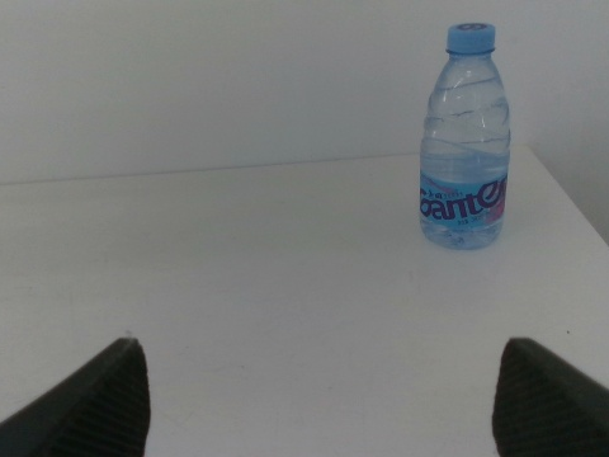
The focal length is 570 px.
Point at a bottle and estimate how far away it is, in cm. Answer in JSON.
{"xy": [464, 140], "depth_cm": 40.8}
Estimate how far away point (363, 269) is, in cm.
44.9
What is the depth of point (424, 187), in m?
0.446
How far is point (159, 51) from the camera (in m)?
0.579
